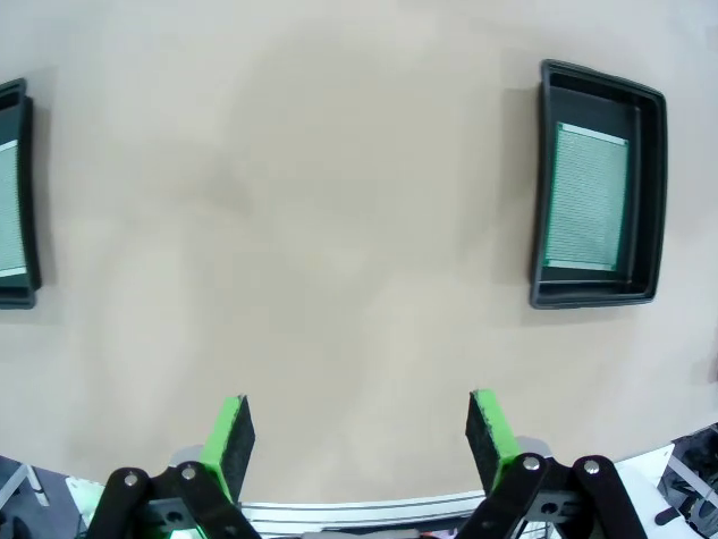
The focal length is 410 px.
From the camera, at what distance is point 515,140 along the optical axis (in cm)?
29.4

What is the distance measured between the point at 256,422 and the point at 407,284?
172 mm

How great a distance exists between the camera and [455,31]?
0.895ft

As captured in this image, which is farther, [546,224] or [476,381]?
[476,381]

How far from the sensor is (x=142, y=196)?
27.8 cm

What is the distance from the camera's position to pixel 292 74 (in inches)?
10.66

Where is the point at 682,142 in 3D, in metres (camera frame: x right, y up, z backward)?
(0.326, 0.130, -0.305)

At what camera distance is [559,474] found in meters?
0.088

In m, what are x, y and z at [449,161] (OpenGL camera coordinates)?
(0.068, 0.081, -0.294)

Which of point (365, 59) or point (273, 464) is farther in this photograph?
point (273, 464)

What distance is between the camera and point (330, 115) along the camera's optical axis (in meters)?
0.280

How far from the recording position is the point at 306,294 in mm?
305

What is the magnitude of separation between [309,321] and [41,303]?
0.246 meters

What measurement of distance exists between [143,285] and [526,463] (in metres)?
0.295

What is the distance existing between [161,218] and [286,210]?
0.097 metres

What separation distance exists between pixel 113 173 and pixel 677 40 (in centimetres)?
55.1

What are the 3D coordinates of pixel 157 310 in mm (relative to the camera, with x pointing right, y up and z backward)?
(-160, -32, -296)

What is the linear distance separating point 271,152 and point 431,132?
0.118 meters

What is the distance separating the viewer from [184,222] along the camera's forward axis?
0.286 meters

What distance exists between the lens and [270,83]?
27.1 cm
